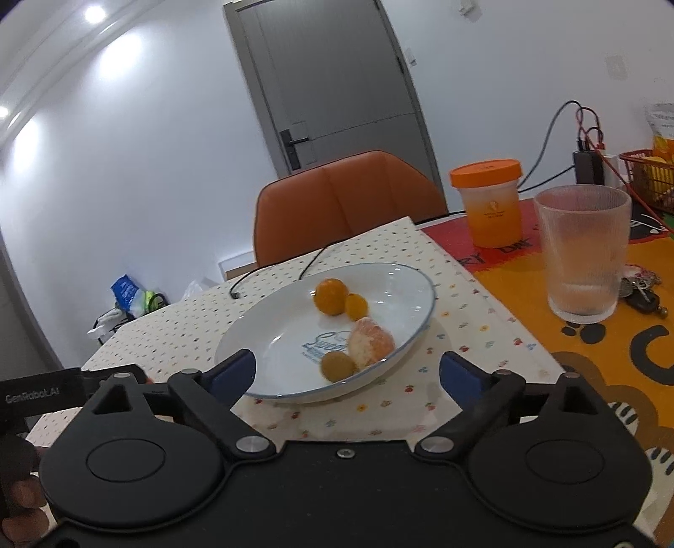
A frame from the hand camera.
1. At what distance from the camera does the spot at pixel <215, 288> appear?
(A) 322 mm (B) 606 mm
B
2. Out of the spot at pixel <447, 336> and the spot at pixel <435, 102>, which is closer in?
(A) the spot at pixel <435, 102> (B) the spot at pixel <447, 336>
B
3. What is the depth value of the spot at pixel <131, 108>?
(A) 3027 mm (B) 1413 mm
B
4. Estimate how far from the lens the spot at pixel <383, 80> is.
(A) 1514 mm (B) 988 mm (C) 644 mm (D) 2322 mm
A
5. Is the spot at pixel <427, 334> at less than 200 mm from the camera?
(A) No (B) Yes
A
